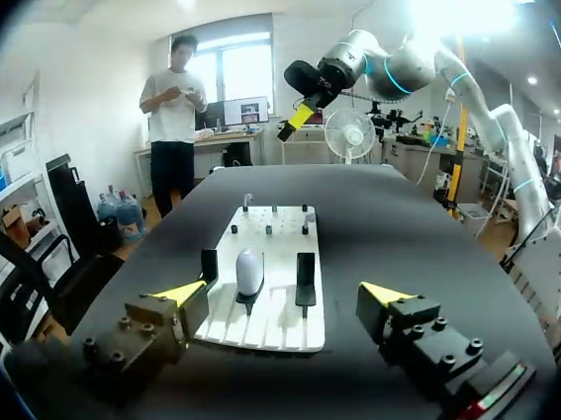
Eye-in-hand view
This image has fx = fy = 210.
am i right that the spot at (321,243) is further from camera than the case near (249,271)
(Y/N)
Y
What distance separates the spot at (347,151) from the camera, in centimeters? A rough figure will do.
121
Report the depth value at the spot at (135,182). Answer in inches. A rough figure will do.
93
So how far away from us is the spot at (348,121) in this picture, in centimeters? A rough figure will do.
116
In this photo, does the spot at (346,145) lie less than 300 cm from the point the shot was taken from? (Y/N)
Y
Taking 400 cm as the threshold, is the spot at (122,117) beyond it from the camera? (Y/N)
N
